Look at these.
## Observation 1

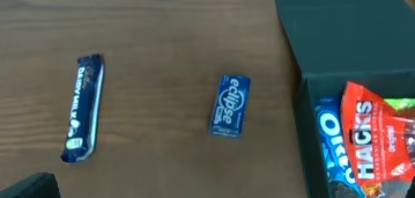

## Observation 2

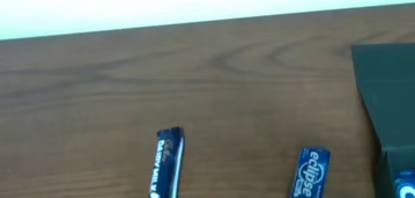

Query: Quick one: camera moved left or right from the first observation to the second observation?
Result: Left
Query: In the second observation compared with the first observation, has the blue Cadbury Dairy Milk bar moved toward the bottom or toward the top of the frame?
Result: Toward the bottom
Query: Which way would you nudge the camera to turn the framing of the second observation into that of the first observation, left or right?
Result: Right
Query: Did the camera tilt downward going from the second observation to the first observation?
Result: Yes
